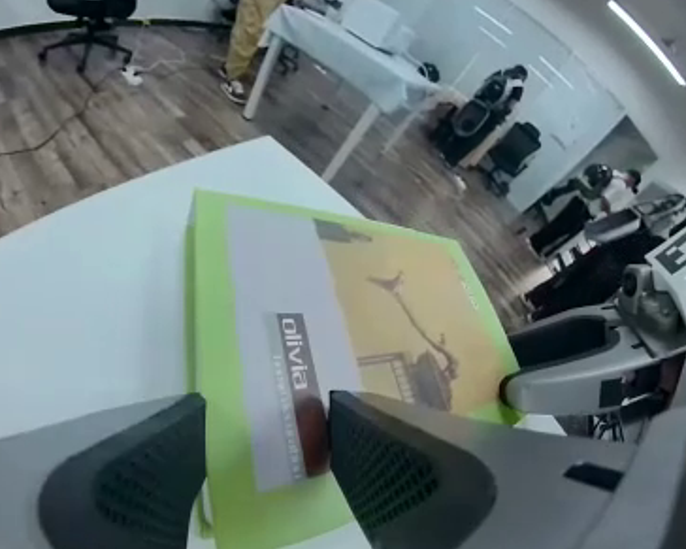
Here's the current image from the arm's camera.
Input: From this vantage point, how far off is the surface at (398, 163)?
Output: 2.58 m
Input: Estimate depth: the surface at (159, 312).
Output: 0.12 m
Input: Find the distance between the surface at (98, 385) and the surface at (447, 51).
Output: 5.22 m
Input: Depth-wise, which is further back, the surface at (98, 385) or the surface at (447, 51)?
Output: The surface at (447, 51)
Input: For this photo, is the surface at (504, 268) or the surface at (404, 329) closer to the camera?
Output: The surface at (404, 329)
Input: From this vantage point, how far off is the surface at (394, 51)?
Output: 1.60 m
